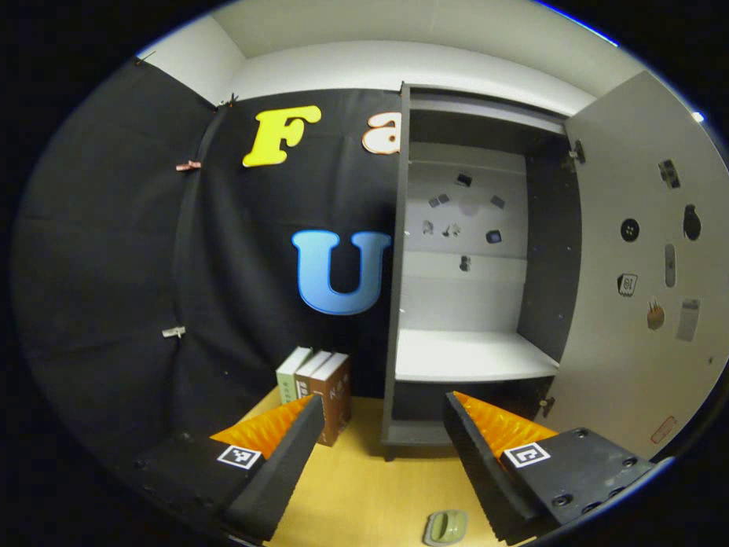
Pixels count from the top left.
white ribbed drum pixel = not in the image
